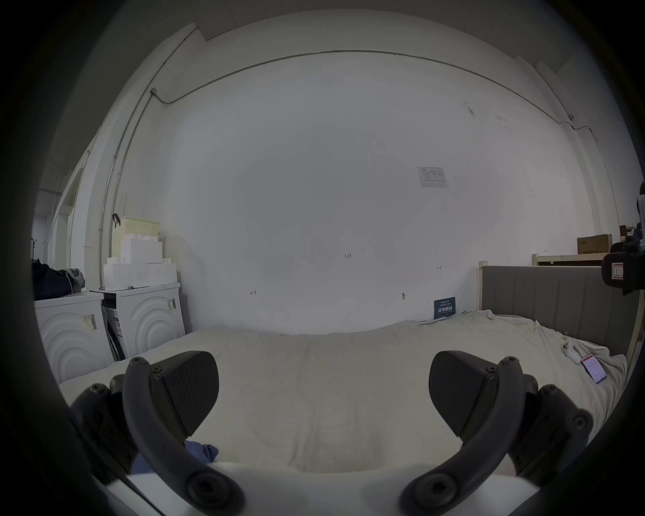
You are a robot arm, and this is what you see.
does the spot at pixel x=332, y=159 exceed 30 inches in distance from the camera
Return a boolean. true
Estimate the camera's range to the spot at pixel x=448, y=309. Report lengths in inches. 43.0
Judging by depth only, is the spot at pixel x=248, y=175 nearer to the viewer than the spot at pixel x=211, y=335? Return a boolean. false
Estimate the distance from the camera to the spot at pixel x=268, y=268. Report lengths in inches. 47.2
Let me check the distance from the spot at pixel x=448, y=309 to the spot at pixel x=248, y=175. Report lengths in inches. 66.7
